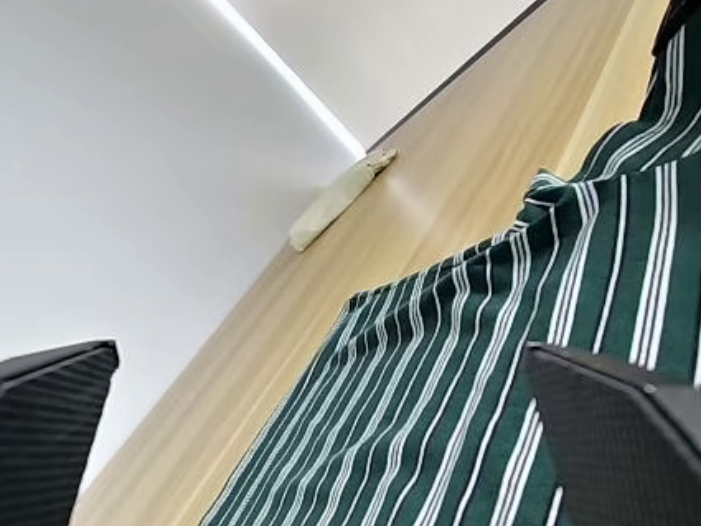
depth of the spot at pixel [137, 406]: 72.8cm
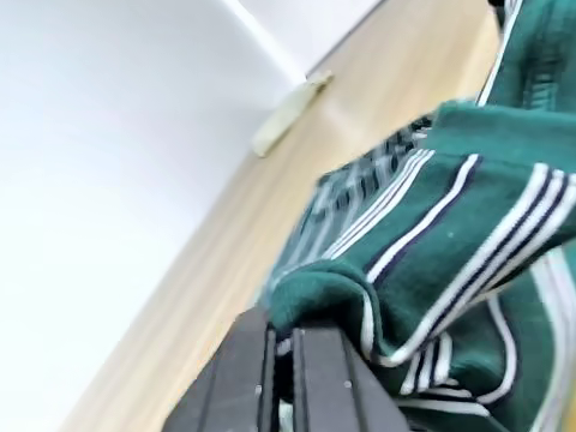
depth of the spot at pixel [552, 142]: 10.3cm
